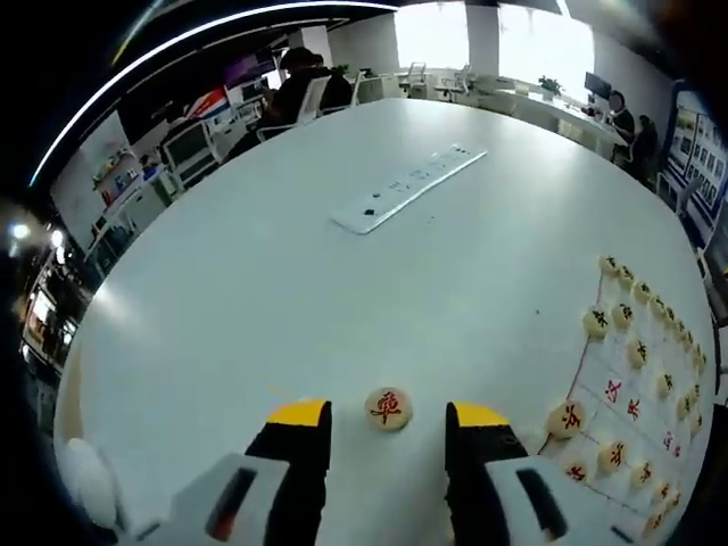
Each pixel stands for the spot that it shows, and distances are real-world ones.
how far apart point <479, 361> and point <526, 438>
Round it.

about 7 cm

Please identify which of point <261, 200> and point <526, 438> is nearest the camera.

point <526, 438>

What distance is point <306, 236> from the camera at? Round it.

about 25 cm

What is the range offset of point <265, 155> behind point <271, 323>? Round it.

about 28 cm

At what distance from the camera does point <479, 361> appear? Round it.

about 15 cm

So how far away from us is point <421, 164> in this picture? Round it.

about 32 cm

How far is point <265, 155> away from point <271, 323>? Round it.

about 50 cm

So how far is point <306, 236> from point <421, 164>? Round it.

about 21 cm

